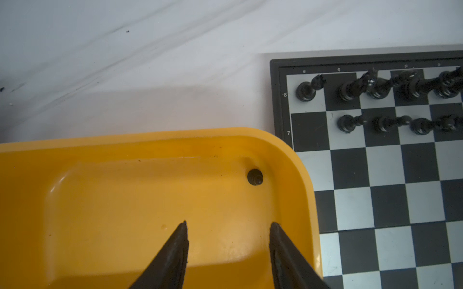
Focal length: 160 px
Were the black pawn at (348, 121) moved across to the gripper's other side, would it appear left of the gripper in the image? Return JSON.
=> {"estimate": "yes"}
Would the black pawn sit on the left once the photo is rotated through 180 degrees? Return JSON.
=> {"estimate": "yes"}
